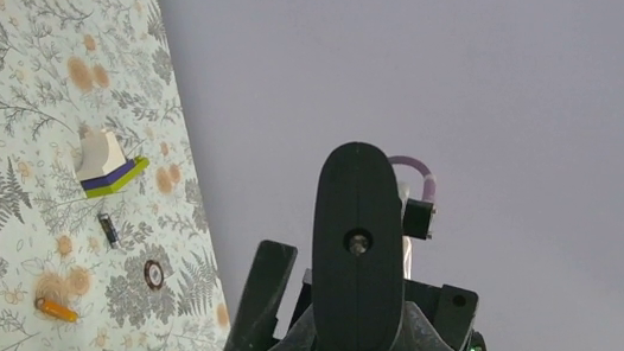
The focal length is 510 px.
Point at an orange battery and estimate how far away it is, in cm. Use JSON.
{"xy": [52, 308], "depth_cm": 46.8}
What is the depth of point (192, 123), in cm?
85.2
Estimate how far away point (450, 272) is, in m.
0.84
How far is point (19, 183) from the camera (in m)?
0.46
